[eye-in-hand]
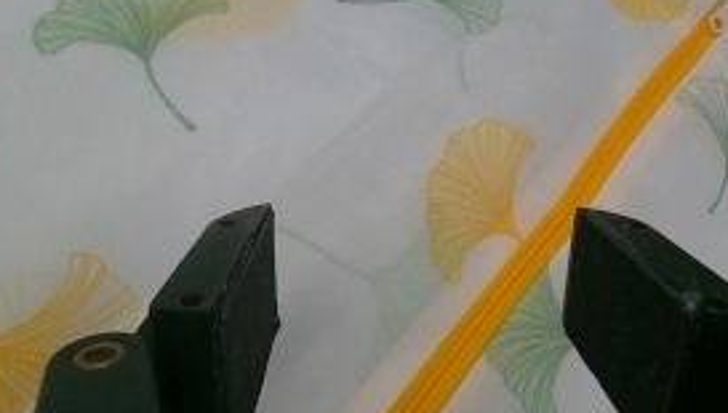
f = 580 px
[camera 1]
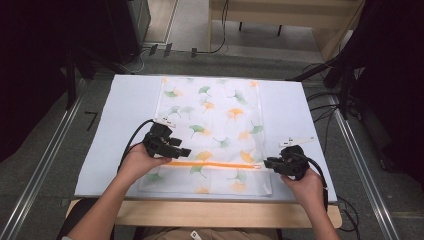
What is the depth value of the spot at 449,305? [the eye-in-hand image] 0.169 metres
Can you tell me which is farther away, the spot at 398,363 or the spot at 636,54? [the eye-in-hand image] the spot at 636,54
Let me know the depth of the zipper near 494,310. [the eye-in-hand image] 0.172 metres
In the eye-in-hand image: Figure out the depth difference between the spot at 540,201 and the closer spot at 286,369 0.041 metres
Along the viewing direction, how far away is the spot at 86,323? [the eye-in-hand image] 0.142 metres
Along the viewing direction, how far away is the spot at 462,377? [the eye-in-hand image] 0.161 metres
